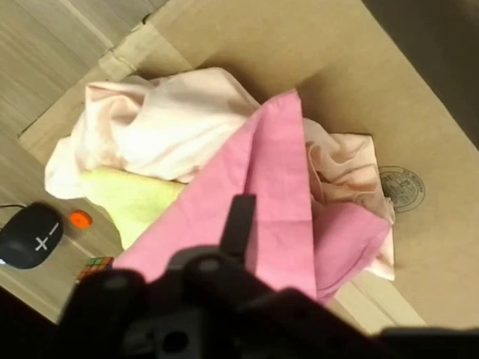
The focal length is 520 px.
Q1. Depth of the small black speaker at x=30, y=235 from the viewer in inches?
A1. ~37.3 inches

Q2. Depth of the round stamp at x=404, y=189 from the viewer in inches?
A2. ~16.8 inches

Q3. the round stamp at x=404, y=189 how wide
Measure in inches.
A3. ~1.3 inches

Q4. Based on this photo, what's the distance between the small black speaker at x=30, y=235 and the round stamp at x=404, y=189 in inches?
A4. ~31.1 inches

